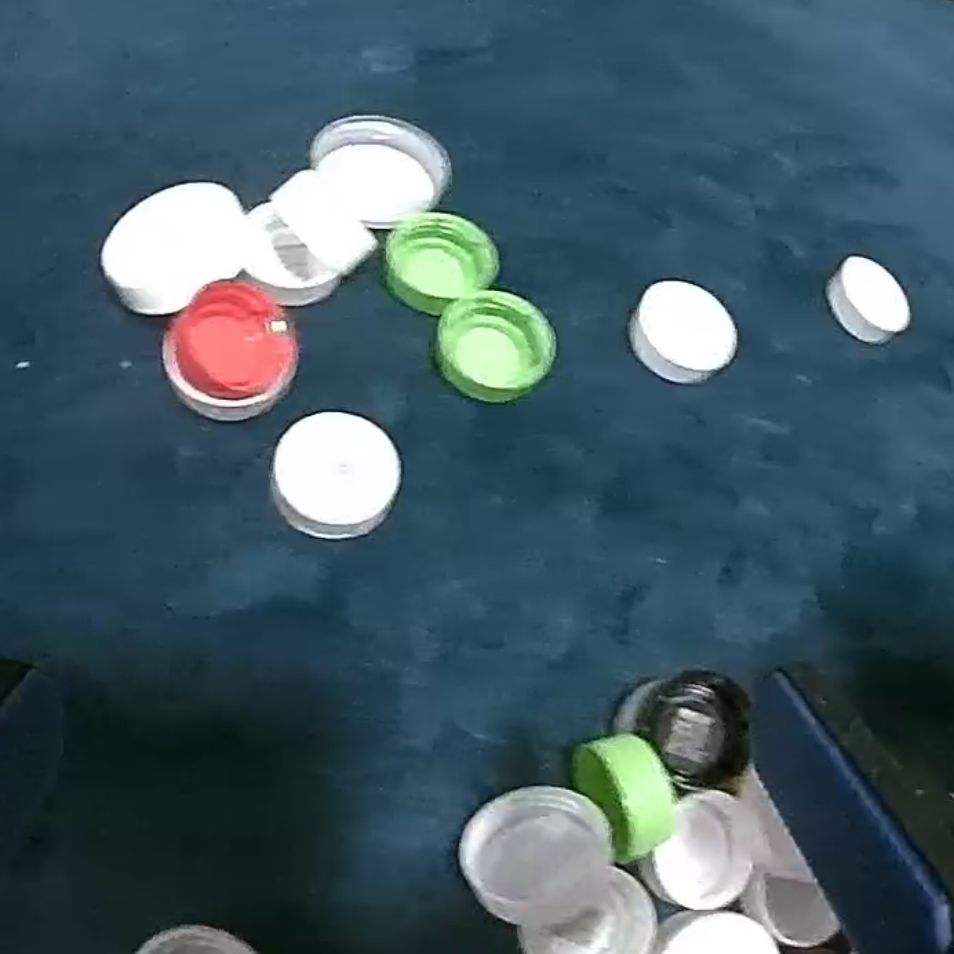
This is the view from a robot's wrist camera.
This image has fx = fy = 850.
Q1. Quick check: is the red cap at (233, 350) less than 2 centimetres wide?
a: Yes
b: No
A1. b

Q2. right or left: to end up in the horizontal centre of the frame, which way does the red cap at (233, 350) move?
a: right
b: left
A2. a

